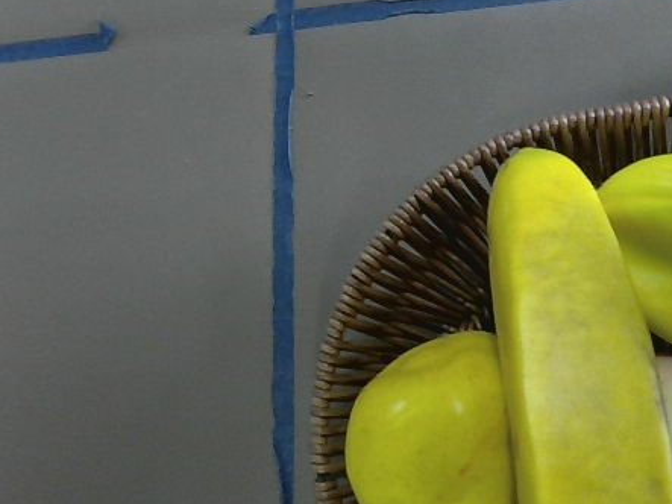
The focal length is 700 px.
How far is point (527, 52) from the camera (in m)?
0.306
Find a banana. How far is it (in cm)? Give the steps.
Pixel: (592, 450)
Endpoints: (502, 379), (653, 363)
Apparent size = √((653 - 502)² + (379 - 363)²) = 152 px
True size ≈ 4.0 cm
Depth = focal length · true size / apparent size = 700 · 4.0 / 152 = 18.4 cm
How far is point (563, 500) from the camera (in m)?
0.173
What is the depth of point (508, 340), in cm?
19.7
